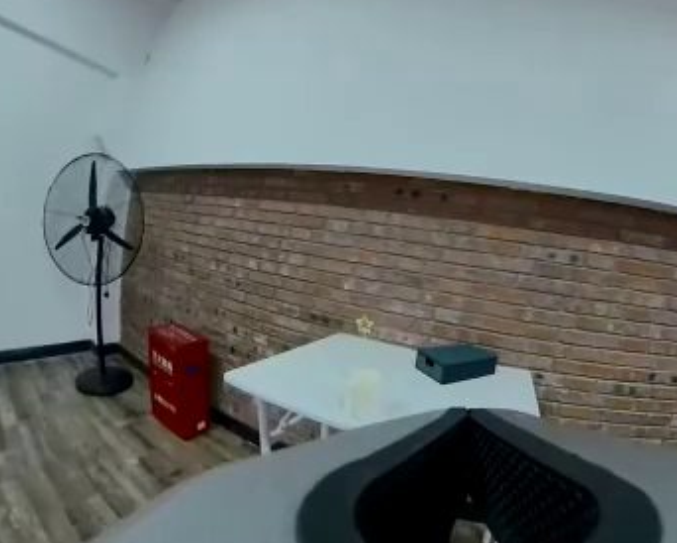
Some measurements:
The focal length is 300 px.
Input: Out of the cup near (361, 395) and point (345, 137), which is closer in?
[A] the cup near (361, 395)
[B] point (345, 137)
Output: [A]
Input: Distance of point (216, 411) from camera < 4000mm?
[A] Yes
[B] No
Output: [A]
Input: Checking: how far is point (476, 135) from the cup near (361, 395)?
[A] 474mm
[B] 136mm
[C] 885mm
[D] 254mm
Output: [C]
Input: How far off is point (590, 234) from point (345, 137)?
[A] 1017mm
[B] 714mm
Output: [A]
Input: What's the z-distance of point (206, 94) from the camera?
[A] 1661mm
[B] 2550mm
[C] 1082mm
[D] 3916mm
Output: [A]
